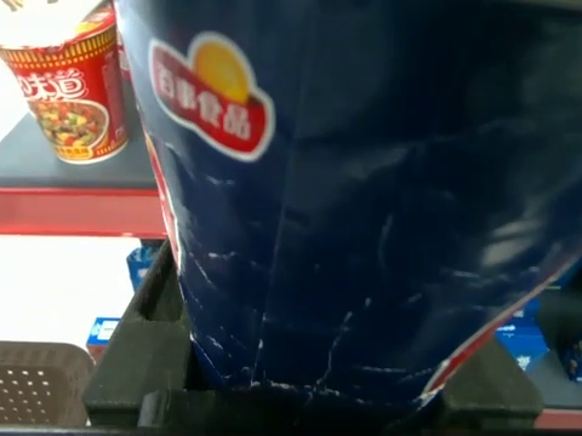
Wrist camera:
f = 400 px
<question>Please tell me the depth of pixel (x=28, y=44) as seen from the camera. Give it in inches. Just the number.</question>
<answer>10</answer>
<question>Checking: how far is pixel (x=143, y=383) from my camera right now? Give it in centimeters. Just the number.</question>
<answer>7</answer>
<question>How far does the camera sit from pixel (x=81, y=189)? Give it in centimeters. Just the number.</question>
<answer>30</answer>
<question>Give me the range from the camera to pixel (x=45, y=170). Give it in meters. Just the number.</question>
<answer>0.31</answer>
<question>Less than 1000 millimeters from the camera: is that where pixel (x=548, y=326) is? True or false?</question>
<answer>true</answer>
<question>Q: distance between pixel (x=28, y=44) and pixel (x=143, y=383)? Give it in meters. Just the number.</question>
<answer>0.27</answer>
